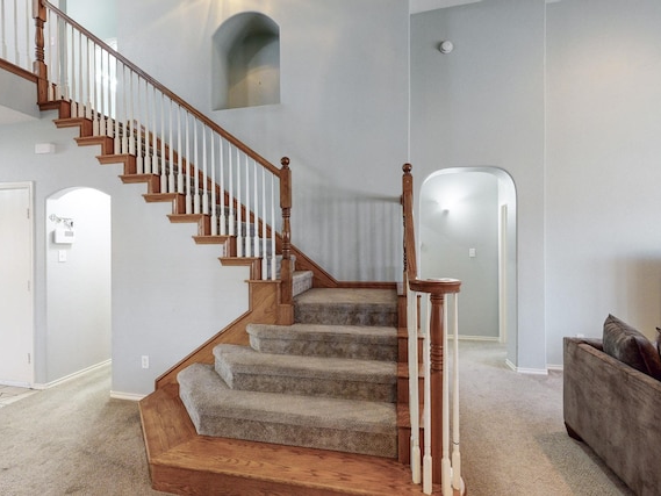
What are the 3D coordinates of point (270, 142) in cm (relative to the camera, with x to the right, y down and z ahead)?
(-67, -117, 396)

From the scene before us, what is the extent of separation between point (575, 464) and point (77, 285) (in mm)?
4728

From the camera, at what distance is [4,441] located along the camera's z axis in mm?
2568

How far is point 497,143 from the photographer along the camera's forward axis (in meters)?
3.87

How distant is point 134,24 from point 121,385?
13.4ft

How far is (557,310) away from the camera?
4.00m

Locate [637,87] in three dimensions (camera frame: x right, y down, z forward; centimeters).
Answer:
(328, -171, 386)

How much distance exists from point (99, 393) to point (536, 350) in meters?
4.44

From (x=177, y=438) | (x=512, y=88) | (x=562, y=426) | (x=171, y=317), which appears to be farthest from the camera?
(x=512, y=88)

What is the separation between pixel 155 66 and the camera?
427cm

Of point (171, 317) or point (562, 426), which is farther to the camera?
point (171, 317)

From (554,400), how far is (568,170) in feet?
7.92

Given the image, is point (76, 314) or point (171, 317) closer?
point (171, 317)

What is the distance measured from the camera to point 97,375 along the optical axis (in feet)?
12.8

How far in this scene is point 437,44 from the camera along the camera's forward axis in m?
3.98

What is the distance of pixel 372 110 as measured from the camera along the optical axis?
3.75 metres

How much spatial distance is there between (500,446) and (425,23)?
4.15m

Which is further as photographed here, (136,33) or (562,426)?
(136,33)

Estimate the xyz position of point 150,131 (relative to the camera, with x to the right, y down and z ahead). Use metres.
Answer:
(-2.03, -1.31, 4.03)

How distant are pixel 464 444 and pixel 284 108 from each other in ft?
11.6

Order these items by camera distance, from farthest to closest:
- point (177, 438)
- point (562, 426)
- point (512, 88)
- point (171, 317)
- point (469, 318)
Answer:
point (469, 318) → point (512, 88) → point (171, 317) → point (562, 426) → point (177, 438)

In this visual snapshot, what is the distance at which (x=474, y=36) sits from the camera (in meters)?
3.91

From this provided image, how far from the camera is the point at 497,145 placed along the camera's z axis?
153 inches
